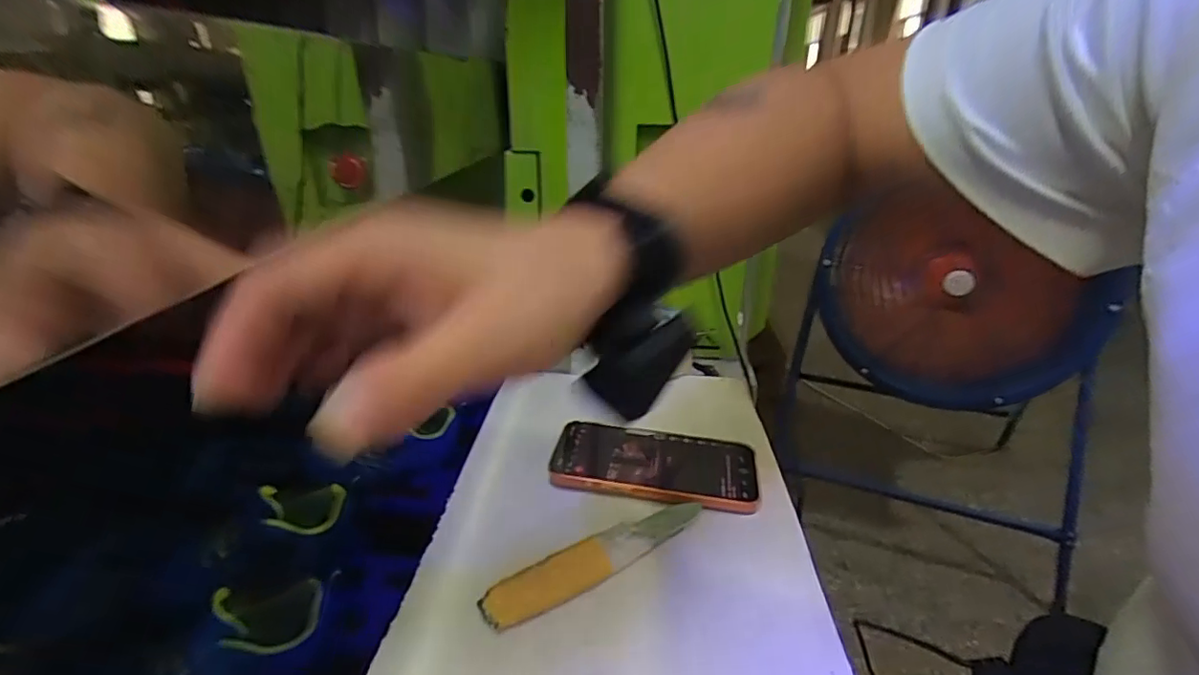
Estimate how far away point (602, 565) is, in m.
0.35
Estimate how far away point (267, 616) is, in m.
0.34
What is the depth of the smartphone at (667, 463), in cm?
45.2
